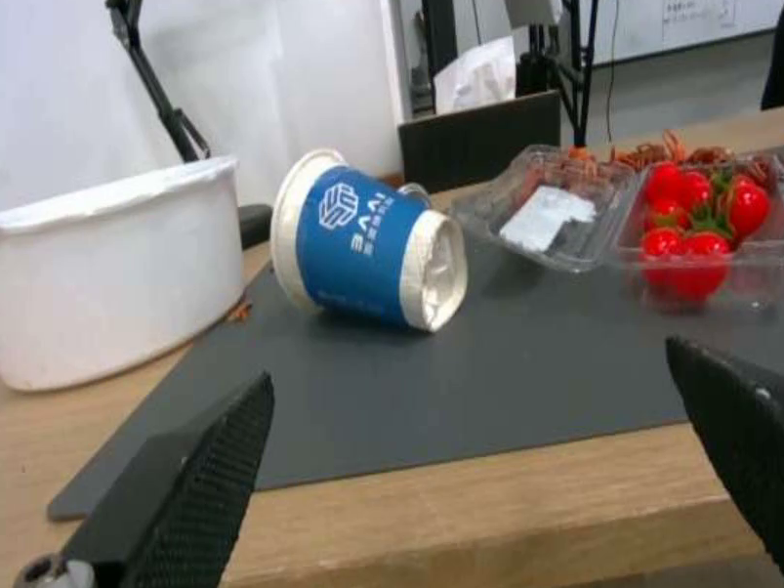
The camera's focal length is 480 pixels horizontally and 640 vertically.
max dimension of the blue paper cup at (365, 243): 13.0 centimeters
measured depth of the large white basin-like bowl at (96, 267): 31.2 centimeters
